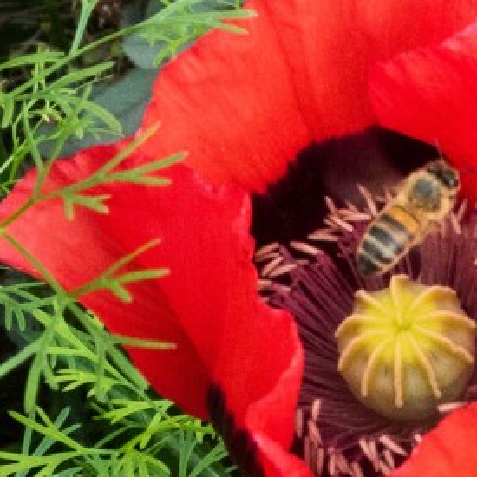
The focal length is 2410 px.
(1) Tell me how wide the poppy seed capsule is.
Solution: 1.4 cm.
